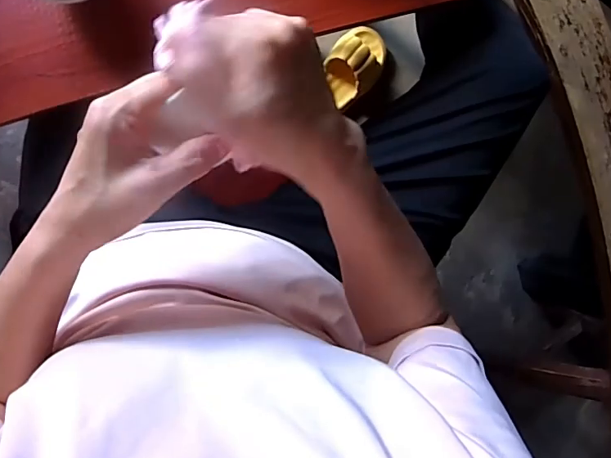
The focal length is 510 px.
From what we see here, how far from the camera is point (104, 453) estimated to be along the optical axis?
0.745 feet

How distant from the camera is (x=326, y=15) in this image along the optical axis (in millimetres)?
476

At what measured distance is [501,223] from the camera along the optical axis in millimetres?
1208

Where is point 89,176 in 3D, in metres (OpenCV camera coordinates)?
(-0.119, -0.027, 0.261)

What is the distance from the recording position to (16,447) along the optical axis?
216 millimetres

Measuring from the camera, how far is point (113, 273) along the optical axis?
0.402 metres

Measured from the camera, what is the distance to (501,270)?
3.953 feet

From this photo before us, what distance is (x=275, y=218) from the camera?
0.539m

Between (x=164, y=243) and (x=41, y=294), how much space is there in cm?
14.6

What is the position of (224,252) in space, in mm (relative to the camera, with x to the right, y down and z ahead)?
(-67, 20, 419)

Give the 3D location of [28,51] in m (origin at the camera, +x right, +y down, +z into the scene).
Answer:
(-0.275, -0.175, 0.427)

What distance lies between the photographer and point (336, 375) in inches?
12.20

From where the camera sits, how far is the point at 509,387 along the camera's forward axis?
118.2 centimetres
